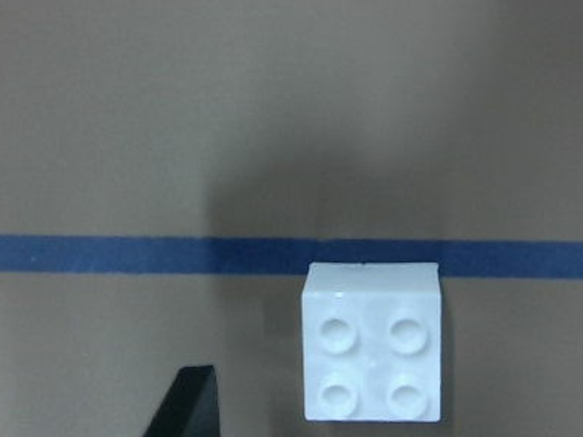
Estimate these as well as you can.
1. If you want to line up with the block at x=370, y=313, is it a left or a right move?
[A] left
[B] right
A
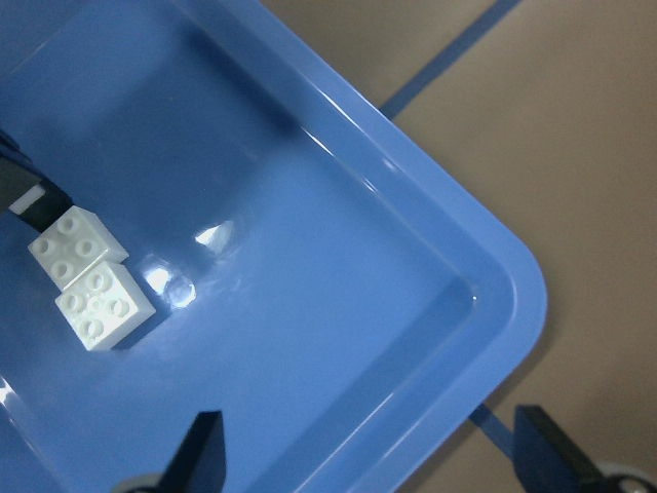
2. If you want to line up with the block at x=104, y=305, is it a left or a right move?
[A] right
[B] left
B
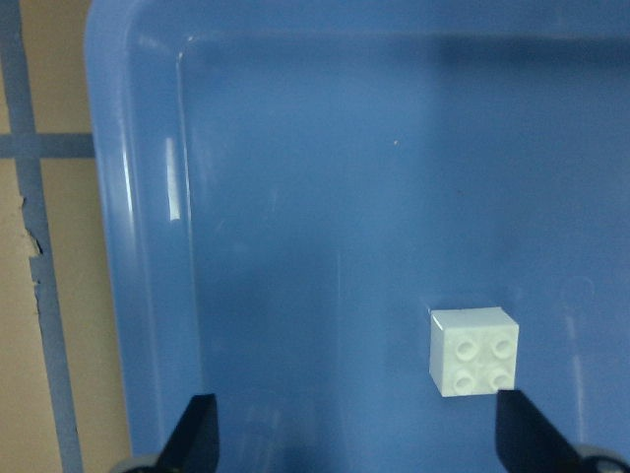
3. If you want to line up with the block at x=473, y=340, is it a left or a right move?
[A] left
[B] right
B
